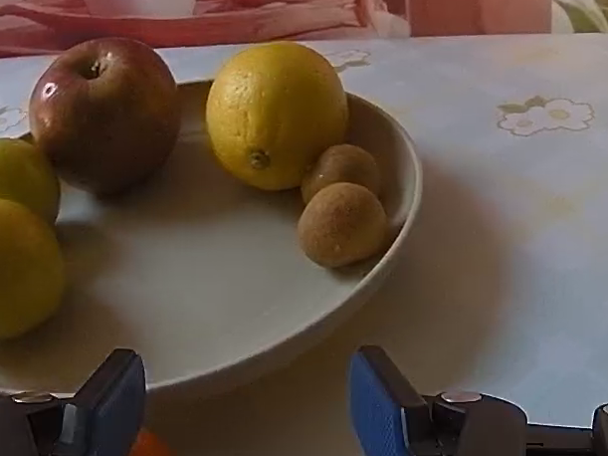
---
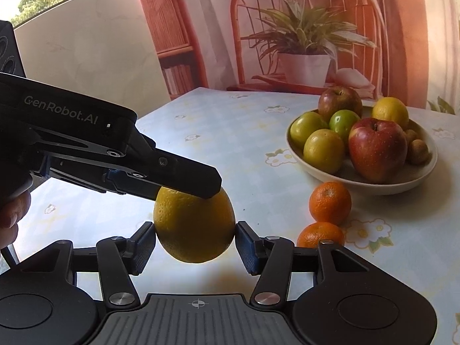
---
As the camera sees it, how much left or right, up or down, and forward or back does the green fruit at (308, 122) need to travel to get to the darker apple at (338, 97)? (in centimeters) Right: 5.1 centimetres, up: 3.7 centimetres, forward: 0.9 centimetres.
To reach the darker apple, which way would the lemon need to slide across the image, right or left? Right.
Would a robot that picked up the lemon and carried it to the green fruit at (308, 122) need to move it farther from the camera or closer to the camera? Farther.
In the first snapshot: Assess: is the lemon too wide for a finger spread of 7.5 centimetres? No.
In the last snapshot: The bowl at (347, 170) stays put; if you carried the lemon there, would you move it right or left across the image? Right.
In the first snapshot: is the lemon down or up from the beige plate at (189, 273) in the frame Up.
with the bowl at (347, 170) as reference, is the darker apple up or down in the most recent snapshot Up.
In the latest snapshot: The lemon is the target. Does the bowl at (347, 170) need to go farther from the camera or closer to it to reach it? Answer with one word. Closer.
